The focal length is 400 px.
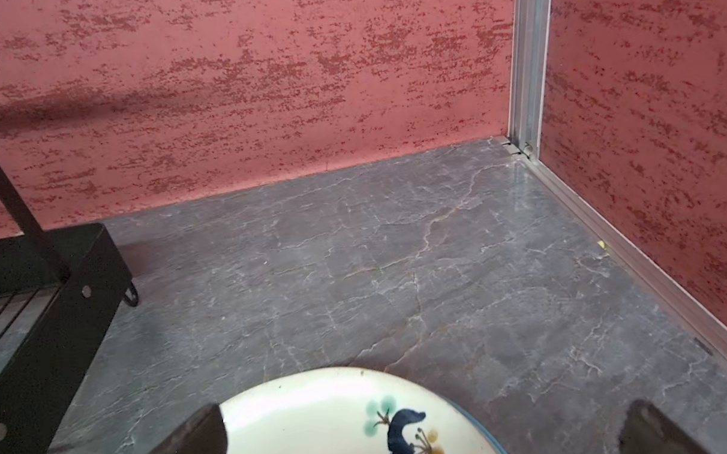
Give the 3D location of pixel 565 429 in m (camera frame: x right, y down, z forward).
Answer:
(0.118, 0.110, 0.229)

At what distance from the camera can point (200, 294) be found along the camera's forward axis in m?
0.372

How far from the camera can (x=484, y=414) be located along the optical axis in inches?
9.74

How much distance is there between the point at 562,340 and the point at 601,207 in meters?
0.233

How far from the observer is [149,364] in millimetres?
322

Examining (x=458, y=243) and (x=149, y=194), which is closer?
(x=458, y=243)

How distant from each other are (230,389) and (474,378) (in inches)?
6.44

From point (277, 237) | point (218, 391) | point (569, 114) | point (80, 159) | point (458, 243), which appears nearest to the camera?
point (218, 391)

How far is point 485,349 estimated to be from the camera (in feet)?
0.918

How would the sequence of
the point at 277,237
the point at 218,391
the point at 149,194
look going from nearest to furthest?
the point at 218,391 < the point at 277,237 < the point at 149,194

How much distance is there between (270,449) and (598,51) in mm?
429

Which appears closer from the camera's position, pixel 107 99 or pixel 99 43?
pixel 99 43

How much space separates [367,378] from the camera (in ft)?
0.779

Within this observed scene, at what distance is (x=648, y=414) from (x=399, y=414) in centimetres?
16.4

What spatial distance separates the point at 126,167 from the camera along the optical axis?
50.6 cm

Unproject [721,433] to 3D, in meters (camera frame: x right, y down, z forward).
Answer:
(0.200, 0.108, 0.209)

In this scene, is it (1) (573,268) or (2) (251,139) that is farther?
(2) (251,139)

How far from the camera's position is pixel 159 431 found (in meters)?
0.280

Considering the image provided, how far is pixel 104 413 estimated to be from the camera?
0.297 metres

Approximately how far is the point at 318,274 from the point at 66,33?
1.086 feet

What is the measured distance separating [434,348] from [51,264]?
25.6cm

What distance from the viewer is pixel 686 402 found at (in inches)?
8.86

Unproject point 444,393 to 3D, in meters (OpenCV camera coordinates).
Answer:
(0.053, 0.099, 0.262)
